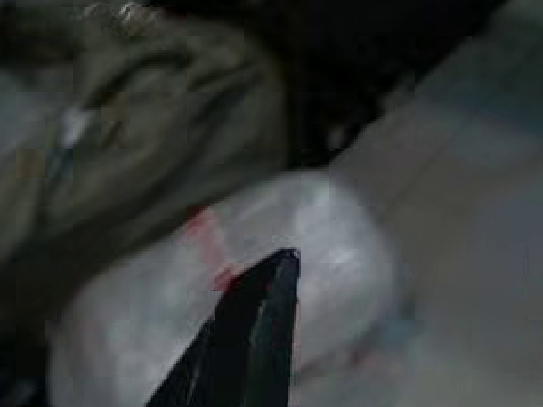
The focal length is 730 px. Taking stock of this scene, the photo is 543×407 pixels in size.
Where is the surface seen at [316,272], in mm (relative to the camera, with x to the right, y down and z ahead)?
(59, 87, 930)

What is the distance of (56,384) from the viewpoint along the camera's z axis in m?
0.935

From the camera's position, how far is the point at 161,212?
0.993m

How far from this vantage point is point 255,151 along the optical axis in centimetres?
107.8

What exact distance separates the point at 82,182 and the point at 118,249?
12.7 cm

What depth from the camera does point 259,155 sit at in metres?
1.087

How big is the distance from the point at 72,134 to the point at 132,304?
217 millimetres

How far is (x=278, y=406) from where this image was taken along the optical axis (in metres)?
0.092

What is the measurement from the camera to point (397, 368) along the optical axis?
1114 mm

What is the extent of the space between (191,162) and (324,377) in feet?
1.139

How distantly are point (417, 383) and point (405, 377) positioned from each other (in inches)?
0.84

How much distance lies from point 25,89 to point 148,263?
0.296 meters

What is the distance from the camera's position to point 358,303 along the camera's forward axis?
95.3cm

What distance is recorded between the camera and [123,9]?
1146mm

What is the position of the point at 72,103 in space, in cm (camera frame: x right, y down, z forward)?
(-25.6, -13.1, 98.3)

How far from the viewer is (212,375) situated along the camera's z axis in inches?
3.33

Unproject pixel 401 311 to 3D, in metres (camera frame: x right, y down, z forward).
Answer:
(0.219, 0.181, 1.210)
